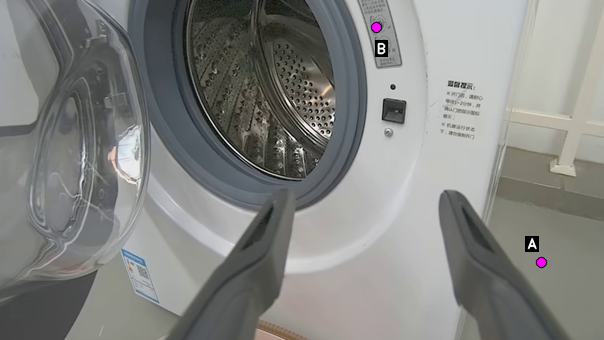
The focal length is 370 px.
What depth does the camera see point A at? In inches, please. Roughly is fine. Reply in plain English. The distance from the camera to point A comes out to 33 inches.
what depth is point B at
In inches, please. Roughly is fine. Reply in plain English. From the viewpoint of this photo, point B is 13 inches away.
